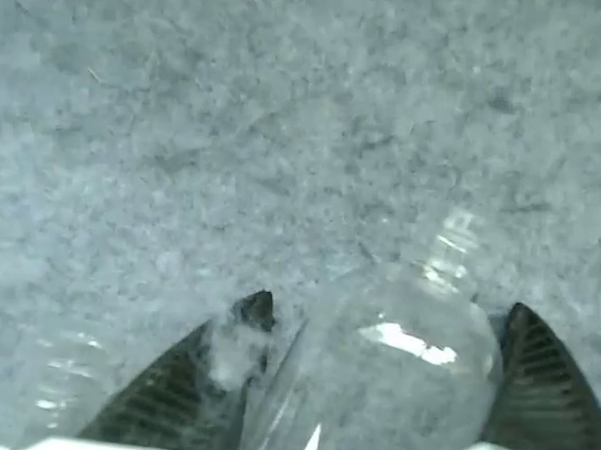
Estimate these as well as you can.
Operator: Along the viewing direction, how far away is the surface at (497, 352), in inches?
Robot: roughly 4.6 in
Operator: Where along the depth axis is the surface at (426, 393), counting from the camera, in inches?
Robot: roughly 4.6 in
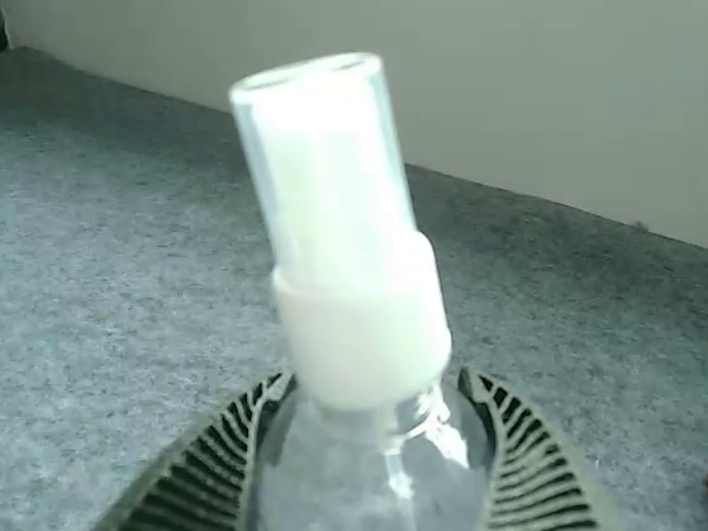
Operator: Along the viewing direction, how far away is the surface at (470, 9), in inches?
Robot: roughly 16.6 in
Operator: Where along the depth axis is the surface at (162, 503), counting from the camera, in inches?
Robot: roughly 3.3 in
